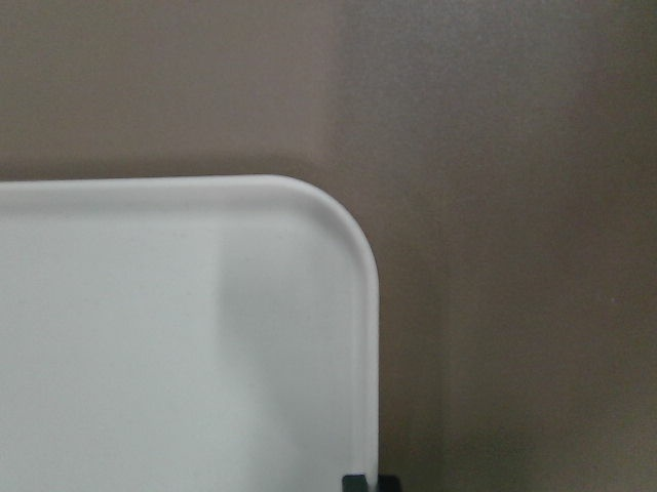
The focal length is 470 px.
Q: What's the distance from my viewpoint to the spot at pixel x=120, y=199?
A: roughly 158 millimeters
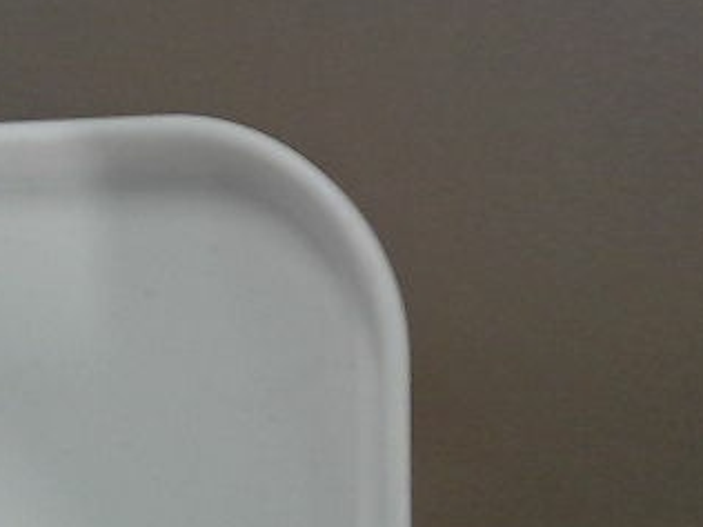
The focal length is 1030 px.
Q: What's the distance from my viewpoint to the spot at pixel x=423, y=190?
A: roughly 231 millimeters
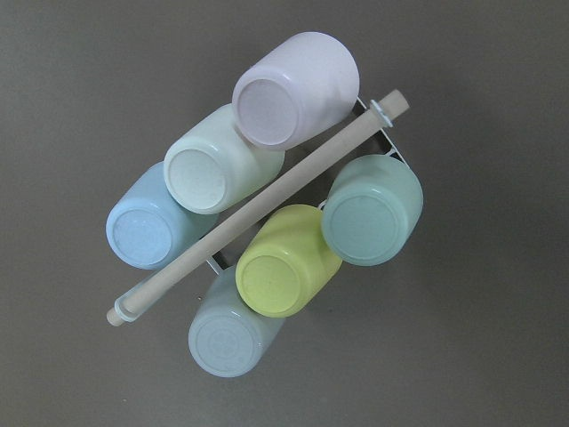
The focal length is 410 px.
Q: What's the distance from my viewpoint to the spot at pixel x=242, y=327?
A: roughly 299 millimeters
